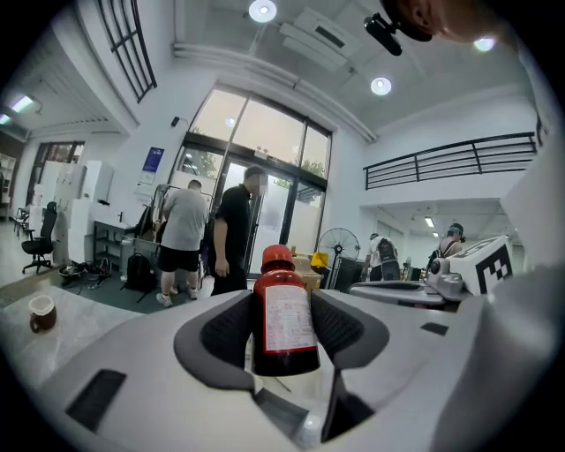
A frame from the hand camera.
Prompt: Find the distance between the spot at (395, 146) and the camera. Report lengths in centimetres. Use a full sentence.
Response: The depth of the spot at (395, 146) is 275 centimetres.

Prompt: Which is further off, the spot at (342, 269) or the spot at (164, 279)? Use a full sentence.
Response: Ranking the spot at (342, 269) and the spot at (164, 279) by depth, the farther comes out as the spot at (342, 269).

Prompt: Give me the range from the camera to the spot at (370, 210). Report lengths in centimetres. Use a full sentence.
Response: Measured from the camera, the spot at (370, 210) is 387 centimetres away.

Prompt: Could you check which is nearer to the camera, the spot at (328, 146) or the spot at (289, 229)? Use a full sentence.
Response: Of the spot at (289, 229) and the spot at (328, 146), the one nearer the lens is the spot at (289, 229).

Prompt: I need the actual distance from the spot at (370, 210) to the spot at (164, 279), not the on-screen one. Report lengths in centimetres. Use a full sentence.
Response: The spot at (370, 210) and the spot at (164, 279) sit about 514 centimetres from each other.

